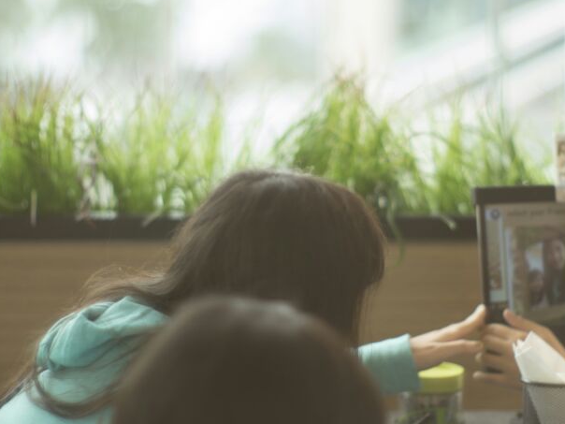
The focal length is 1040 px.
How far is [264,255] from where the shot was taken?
1325 mm

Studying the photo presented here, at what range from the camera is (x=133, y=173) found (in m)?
2.34

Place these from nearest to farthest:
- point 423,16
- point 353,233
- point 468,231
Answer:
point 353,233, point 468,231, point 423,16

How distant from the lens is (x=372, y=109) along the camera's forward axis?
2.29 m

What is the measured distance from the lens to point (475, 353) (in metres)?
1.82

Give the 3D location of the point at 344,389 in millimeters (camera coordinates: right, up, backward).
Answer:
(50, -143, -838)

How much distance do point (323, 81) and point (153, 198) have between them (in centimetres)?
47

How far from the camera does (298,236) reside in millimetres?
1328

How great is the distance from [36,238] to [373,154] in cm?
76

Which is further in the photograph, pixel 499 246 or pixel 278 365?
pixel 499 246

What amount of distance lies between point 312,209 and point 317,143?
0.98 metres

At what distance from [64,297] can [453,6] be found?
22.4ft

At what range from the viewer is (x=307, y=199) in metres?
1.35

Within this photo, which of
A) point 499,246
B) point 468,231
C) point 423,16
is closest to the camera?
point 499,246

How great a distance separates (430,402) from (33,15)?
584 centimetres

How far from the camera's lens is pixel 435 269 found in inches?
87.9

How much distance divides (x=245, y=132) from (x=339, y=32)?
620 cm

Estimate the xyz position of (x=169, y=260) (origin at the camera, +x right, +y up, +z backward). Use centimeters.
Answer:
(-16, -7, -146)

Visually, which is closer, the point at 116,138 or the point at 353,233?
the point at 353,233

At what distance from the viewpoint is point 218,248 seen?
135cm

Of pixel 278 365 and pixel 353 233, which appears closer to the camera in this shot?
pixel 278 365

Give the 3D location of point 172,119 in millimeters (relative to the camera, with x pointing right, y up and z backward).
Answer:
(-252, 213, -2380)

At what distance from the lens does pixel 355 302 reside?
1.37 m
